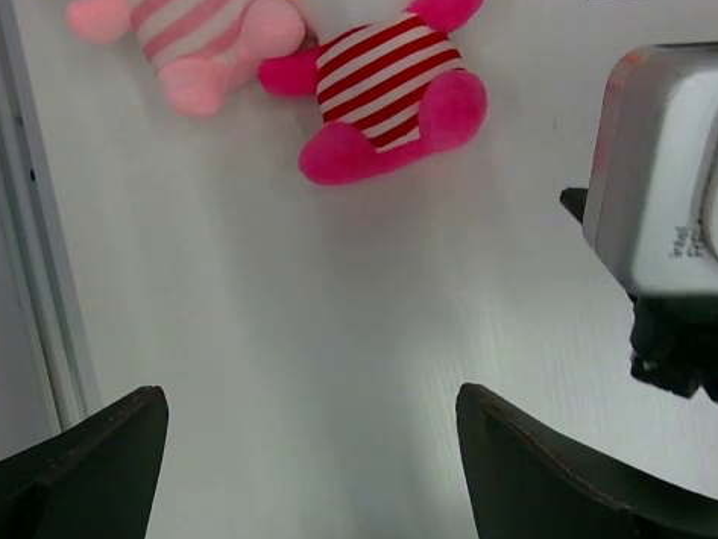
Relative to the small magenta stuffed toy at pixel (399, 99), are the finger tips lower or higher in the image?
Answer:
Lower.
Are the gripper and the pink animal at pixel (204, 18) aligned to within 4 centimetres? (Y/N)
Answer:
N.
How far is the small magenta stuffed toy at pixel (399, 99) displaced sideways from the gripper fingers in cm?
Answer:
5.0 to the right
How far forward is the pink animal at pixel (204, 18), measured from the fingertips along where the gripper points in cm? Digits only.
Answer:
27.2
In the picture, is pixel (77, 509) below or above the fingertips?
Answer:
Below.
